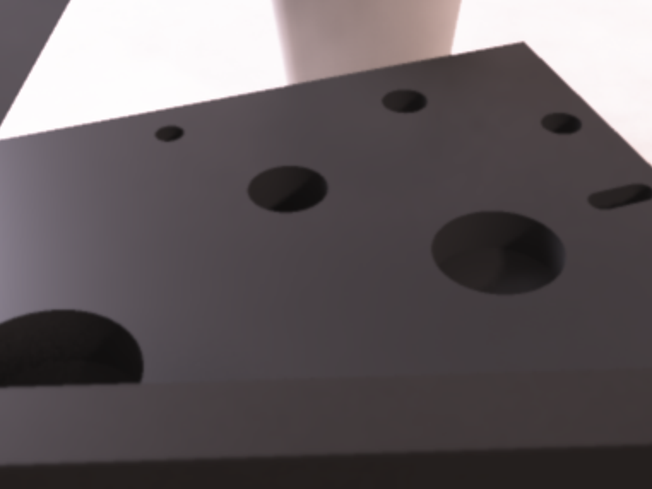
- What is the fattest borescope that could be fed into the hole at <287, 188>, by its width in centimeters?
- About 2.1 cm
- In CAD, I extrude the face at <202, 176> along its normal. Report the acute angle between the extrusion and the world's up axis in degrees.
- About 0 deg
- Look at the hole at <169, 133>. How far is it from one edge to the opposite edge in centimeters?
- About 0.8 cm
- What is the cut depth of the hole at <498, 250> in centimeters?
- About 1.2 cm
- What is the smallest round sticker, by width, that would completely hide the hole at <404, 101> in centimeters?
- About 1.3 cm
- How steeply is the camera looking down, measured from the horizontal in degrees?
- About 38 deg
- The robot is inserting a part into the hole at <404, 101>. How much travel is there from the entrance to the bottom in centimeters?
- About 0.6 cm
